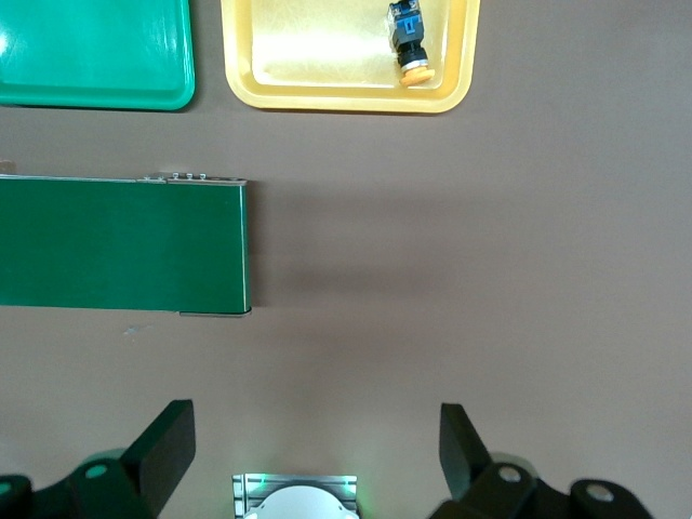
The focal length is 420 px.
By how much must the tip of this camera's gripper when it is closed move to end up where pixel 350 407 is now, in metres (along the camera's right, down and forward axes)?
(0.014, 0.157, 0.457)

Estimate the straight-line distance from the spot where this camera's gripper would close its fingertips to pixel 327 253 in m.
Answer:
0.384

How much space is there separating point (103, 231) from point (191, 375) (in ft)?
0.814

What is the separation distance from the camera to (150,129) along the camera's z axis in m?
0.488

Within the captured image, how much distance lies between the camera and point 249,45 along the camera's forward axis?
458 millimetres

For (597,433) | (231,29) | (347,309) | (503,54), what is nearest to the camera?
(231,29)

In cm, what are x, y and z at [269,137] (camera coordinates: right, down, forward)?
(-9.3, -14.6, 49.3)

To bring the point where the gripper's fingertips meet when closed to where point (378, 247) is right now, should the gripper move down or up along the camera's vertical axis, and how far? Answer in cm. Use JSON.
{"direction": "up", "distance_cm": 7.8}

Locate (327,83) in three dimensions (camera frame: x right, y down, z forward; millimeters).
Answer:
(-25, -202, 473)

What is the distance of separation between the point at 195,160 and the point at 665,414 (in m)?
0.765

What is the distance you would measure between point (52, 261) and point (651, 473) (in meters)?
0.909

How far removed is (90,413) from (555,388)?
0.694m

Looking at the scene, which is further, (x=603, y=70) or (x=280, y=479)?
(x=280, y=479)

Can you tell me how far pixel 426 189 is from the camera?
1.690 ft

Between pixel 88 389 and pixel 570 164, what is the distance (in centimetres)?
72.8

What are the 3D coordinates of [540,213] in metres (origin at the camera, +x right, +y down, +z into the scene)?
(0.242, -0.061, 0.526)

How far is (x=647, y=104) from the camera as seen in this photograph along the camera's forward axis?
1.591ft

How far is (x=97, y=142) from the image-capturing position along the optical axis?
0.493 metres

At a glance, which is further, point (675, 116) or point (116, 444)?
point (116, 444)

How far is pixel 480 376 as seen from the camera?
0.605 meters

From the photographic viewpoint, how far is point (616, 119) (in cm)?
49.0

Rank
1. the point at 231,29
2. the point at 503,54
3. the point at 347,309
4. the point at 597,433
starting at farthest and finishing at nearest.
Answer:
the point at 597,433 → the point at 347,309 → the point at 503,54 → the point at 231,29

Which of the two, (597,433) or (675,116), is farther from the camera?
(597,433)

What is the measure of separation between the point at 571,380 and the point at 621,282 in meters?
0.159

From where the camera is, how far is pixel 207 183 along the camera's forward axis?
445 mm

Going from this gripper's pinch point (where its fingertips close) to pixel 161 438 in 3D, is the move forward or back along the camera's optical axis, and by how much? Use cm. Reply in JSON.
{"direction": "back", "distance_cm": 4.0}

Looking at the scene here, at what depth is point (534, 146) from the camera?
1.638ft
